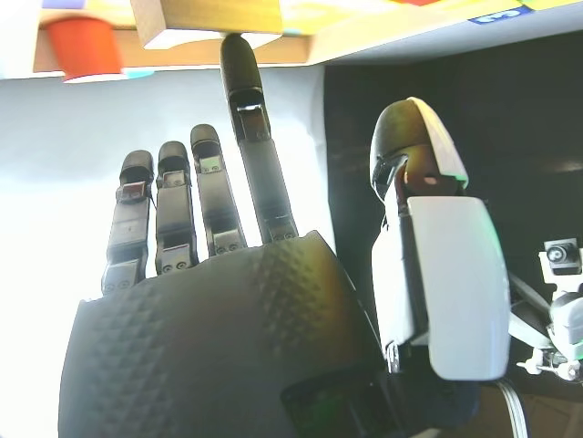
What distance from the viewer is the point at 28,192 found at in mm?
331

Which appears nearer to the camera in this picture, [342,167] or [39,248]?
[39,248]

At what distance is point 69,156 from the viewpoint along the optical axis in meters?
0.342

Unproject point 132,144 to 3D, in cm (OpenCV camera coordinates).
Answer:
(-20.7, -11.6, 36.6)

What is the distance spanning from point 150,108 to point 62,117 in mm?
102

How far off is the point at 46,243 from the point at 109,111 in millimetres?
181

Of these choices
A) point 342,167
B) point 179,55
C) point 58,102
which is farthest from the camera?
point 342,167

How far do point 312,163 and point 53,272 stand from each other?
42.8cm

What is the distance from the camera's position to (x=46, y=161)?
33.3 centimetres

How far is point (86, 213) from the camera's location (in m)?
0.356

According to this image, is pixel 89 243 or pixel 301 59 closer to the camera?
pixel 301 59

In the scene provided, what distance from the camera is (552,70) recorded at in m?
0.401

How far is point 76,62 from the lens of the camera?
0.442 feet

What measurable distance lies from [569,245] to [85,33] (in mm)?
447

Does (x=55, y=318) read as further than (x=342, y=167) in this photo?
No

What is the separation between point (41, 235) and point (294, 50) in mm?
362

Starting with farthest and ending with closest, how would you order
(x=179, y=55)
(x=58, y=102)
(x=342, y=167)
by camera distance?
1. (x=342, y=167)
2. (x=58, y=102)
3. (x=179, y=55)

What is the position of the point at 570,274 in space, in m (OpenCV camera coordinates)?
(0.300, 0.042, 0.297)

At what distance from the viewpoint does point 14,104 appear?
307mm

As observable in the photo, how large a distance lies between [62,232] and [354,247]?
19.36 inches

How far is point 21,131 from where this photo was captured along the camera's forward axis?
0.317m

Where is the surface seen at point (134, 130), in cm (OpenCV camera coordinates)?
(-20.4, -13.5, 36.6)

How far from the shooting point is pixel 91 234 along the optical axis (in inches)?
14.22
